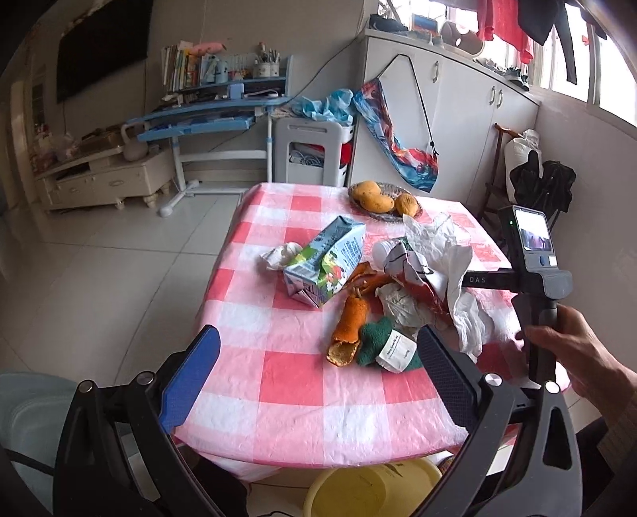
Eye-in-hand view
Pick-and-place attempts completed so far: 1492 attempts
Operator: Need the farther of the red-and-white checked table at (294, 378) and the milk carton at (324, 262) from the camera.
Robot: The milk carton
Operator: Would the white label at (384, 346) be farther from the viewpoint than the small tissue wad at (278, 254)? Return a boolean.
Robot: False
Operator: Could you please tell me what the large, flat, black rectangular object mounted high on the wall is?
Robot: A television
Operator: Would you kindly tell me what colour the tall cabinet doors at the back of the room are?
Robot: The cabinet doors are white.
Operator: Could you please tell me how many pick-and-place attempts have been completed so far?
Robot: 1492 attempts
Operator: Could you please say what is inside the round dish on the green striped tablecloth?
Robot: The tablecloth is actually pink-red and white checked; the dish holds roundish, yellow-brown items.
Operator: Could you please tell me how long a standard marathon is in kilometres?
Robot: About 42.2 kilometres
